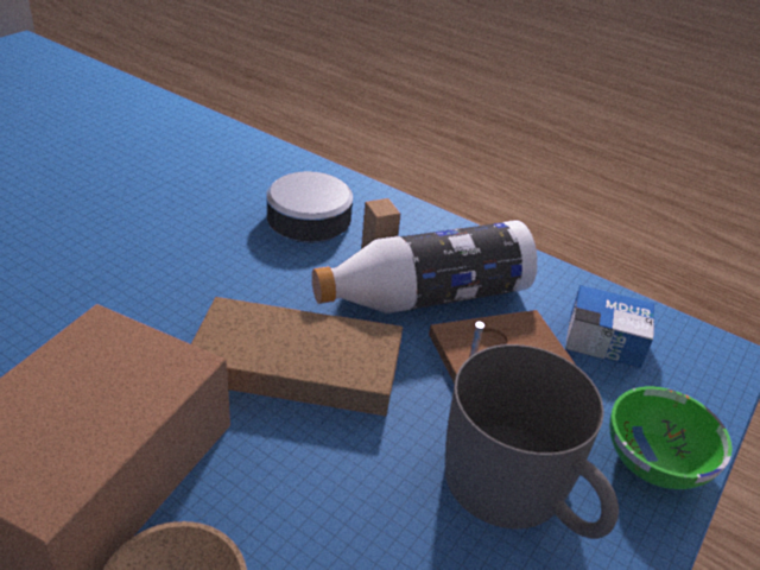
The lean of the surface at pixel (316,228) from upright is 0 degrees.
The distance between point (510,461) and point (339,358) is 173 mm.
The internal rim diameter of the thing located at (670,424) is 78 mm.
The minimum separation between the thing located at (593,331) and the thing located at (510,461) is 106 mm.
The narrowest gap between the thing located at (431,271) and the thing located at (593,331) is 38 mm.
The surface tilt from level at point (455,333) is 0 degrees.
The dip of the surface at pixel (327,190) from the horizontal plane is 0 degrees.
